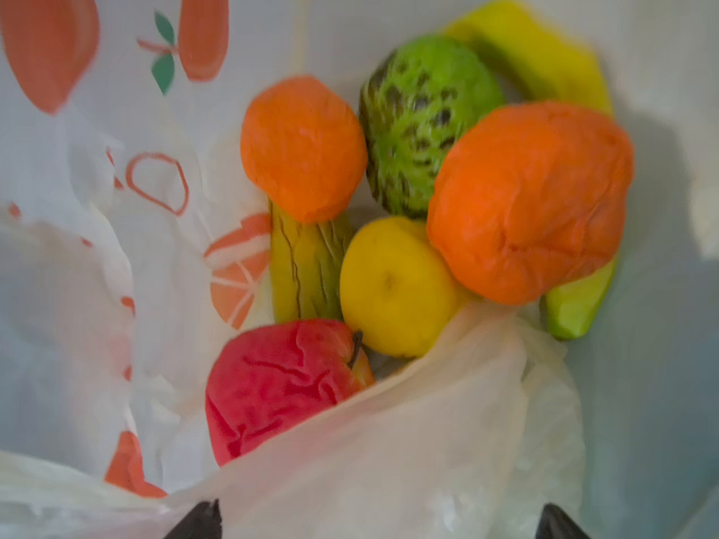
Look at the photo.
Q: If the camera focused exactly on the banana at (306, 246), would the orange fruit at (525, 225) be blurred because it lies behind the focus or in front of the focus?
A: in front of the focus
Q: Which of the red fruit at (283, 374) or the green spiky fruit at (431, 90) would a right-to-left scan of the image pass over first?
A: the green spiky fruit
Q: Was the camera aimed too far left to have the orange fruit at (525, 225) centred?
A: yes
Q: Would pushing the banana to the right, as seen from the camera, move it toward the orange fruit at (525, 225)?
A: yes
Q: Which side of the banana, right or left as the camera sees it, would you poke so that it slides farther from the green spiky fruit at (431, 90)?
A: right
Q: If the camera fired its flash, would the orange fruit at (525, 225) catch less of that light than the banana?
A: no
